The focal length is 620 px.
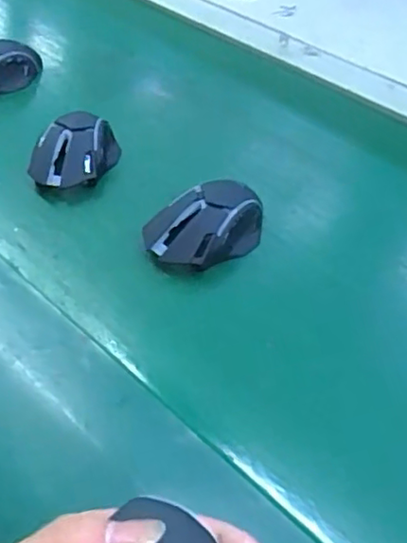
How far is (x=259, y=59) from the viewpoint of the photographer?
711mm

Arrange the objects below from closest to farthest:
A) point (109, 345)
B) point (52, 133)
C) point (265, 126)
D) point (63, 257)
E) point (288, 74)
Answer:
point (109, 345), point (63, 257), point (52, 133), point (265, 126), point (288, 74)

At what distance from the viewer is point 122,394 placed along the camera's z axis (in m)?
0.410

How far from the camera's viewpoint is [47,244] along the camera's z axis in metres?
0.512

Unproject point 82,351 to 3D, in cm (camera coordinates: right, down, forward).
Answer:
(-8.5, 5.6, 43.3)

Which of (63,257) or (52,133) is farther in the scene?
(52,133)

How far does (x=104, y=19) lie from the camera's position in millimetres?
774

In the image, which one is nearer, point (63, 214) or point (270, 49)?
point (63, 214)

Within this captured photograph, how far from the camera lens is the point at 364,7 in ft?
2.650

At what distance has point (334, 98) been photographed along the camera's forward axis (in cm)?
65.6

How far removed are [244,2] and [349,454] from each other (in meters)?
0.618

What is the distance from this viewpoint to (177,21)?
0.771 meters

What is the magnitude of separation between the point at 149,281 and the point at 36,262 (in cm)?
9.3

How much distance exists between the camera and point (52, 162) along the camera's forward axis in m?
0.546

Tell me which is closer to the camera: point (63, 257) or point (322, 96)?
point (63, 257)

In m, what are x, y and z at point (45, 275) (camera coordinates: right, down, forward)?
(-0.125, 0.003, 0.486)

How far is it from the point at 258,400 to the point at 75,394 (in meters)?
0.135

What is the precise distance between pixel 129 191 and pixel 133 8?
35.4cm

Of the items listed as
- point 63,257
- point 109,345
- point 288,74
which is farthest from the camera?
point 288,74

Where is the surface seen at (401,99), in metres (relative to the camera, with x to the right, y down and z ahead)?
(0.209, -0.182, 0.667)

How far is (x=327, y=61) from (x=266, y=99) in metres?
0.134

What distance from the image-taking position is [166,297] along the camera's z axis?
481 mm
